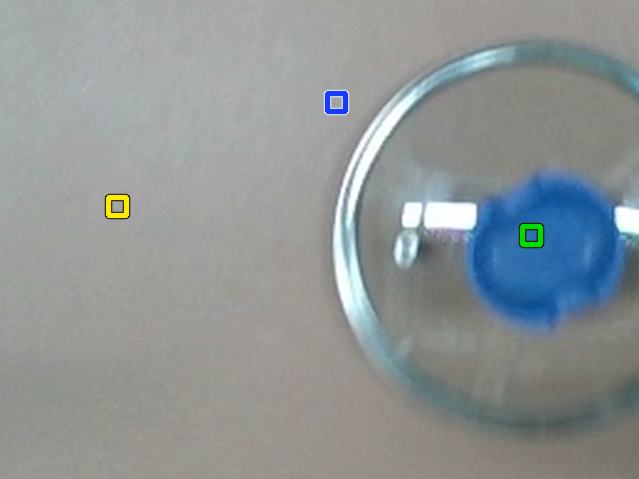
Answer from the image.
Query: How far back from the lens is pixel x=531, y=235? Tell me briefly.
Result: Around 362 mm.
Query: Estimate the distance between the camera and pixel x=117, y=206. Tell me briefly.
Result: 441 mm, roughly.
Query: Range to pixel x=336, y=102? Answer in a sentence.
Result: It's 424 mm away.
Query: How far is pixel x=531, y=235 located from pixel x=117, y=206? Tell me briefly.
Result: 187 mm
